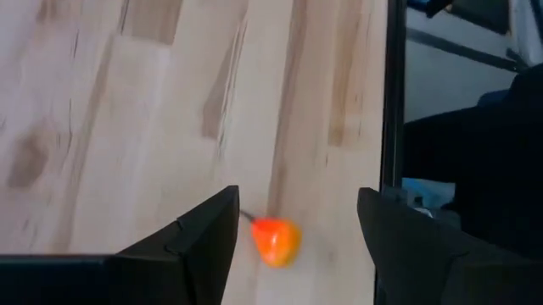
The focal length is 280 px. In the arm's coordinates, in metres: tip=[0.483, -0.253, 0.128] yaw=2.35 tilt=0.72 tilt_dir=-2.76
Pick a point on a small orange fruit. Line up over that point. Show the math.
Small orange fruit: pixel (276, 241)
Spot straight below the gripper: (242, 220)
Offset right in the picture: about 0.018 m
Offset up in the picture: about -0.015 m
Picture right, in the arm's axes = (cos(yaw), sin(yaw)) = (cos(2.35), sin(2.35)) = (-0.703, 0.711)
Picture up, in the arm's axes = (-sin(yaw), cos(yaw)) = (-0.711, -0.703)
Move = offset right * picture right + offset up * picture up = 0.018 * (-0.703, 0.711) + (-0.015) * (-0.711, -0.703) = (-0.002, 0.023) m
Target = tip + move = (0.483, -0.253) + (-0.002, 0.023) = (0.481, -0.230) m
Distance to move = sqrt((-0.002)^2 + 0.023^2) = 0.023 m
Already lined up (within 0.02 m)? 0.023 >= 0.02, so no
